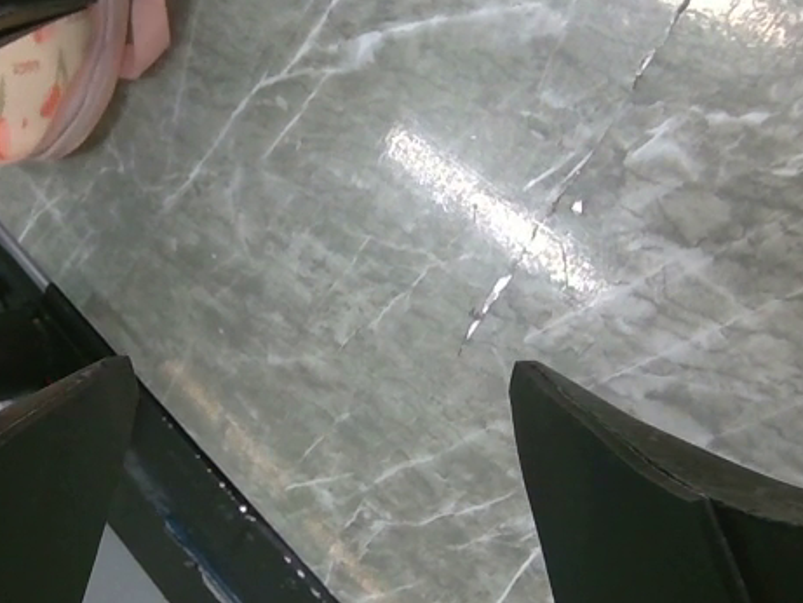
Left or right of the gripper: the bag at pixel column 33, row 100? Answer: left
Measured only along the gripper's pointing direction, how far away from the fingertips is the bag? Roughly is fine. Answer: around 27 cm
